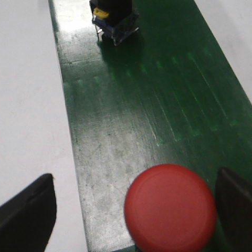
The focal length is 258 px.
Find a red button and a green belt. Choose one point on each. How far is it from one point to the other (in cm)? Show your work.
Red button: at (170, 207), depth: about 10.8 cm
Green belt: at (140, 105), depth: about 21.4 cm
Offset in the image plane: about 5.0 cm
Depth offset = 21.4 - 10.8 = 10.6 cm
Distance = sqrt(offset in the image plane^2 + depth offset^2) = sqrt(5.0^2 + 10.6^2) = 11.7 cm
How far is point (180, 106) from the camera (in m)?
0.212
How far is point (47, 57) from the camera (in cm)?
33.9
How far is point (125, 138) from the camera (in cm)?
20.1
